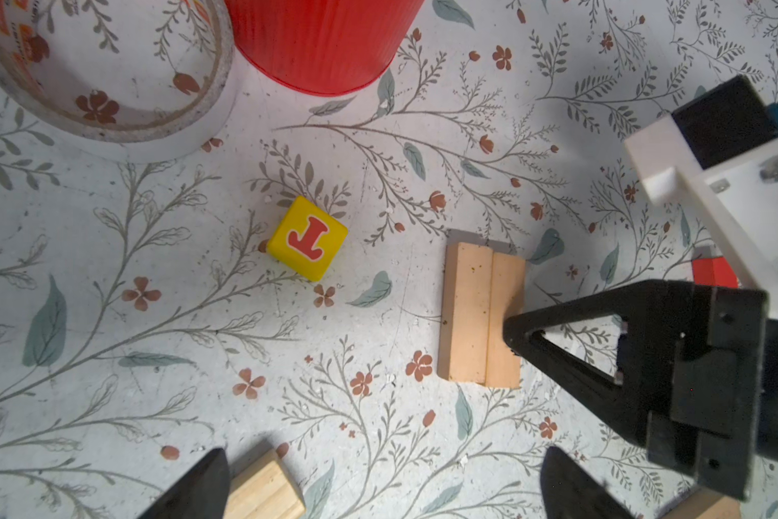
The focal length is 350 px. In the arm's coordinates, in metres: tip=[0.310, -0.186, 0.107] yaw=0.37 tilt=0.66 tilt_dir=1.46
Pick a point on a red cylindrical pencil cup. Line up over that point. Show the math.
Red cylindrical pencil cup: pixel (320, 20)
Spot straight below the gripper: (320, 393)
Offset right in the picture ≈ -0.012 m
Offset up in the picture ≈ 0.151 m
Picture right, in the arm's axes = (cos(yaw), sin(yaw)) = (cos(0.37), sin(0.37)) = (0.932, 0.362)
Picture up, in the arm's axes = (-sin(yaw), cos(yaw)) = (-0.362, 0.932)
Move = offset right · picture right + offset up · picture up = -0.012 · (0.932, 0.362) + 0.151 · (-0.362, 0.932) = (-0.066, 0.136) m
Target = tip + move = (0.310, -0.186) + (-0.066, 0.136) = (0.244, -0.050) m
Distance to move = √((-0.066)² + 0.136²) = 0.151 m
Lined up before moving (within 0.02 m)? 0.151 ≥ 0.02, so no
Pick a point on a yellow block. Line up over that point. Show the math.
Yellow block: pixel (307, 239)
Spot straight below the gripper: (320, 393)
Offset right in the picture ≈ -0.012 m
Offset up in the picture ≈ 0.072 m
Picture right, in the arm's axes = (cos(yaw), sin(yaw)) = (cos(0.37), sin(0.37)) = (0.932, 0.362)
Picture up, in the arm's axes = (-sin(yaw), cos(yaw)) = (-0.362, 0.932)
Move = offset right · picture right + offset up · picture up = -0.012 · (0.932, 0.362) + 0.072 · (-0.362, 0.932) = (-0.037, 0.063) m
Target = tip + move = (0.310, -0.186) + (-0.037, 0.063) = (0.273, -0.123) m
Distance to move = √((-0.037)² + 0.063²) = 0.073 m
Lined up before moving (within 0.02 m)? 0.073 ≥ 0.02, so no
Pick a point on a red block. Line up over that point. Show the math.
Red block: pixel (712, 272)
Spot straight below the gripper: (320, 393)
Offset right in the picture ≈ 0.316 m
Offset up in the picture ≈ 0.069 m
Picture right, in the arm's axes = (cos(yaw), sin(yaw)) = (cos(0.37), sin(0.37)) = (0.932, 0.362)
Picture up, in the arm's axes = (-sin(yaw), cos(yaw)) = (-0.362, 0.932)
Move = offset right · picture right + offset up · picture up = 0.316 · (0.932, 0.362) + 0.069 · (-0.362, 0.932) = (0.270, 0.179) m
Target = tip + move = (0.310, -0.186) + (0.270, 0.179) = (0.580, -0.007) m
Distance to move = √(0.270² + 0.179²) = 0.324 m
Lined up before moving (within 0.02 m)? 0.324 ≥ 0.02, so no
